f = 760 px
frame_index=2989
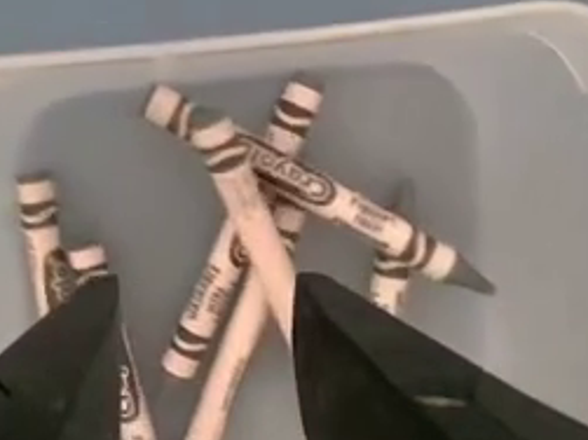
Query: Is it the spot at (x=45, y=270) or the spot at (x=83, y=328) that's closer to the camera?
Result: the spot at (x=83, y=328)
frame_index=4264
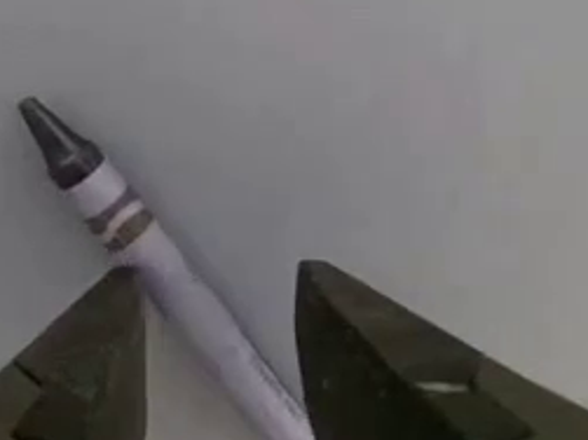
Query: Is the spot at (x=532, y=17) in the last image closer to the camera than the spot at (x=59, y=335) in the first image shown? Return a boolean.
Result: false
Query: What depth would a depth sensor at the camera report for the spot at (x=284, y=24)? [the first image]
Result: about 185 mm
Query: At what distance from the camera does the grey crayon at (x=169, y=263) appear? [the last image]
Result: about 116 mm
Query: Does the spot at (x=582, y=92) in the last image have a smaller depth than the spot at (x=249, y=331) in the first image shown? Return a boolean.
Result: true
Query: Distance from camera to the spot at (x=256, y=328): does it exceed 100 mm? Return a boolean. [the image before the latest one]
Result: true
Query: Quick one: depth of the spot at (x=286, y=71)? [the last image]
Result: about 116 mm
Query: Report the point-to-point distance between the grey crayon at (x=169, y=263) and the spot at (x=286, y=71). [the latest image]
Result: about 34 mm
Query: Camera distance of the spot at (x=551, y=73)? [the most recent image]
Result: about 129 mm
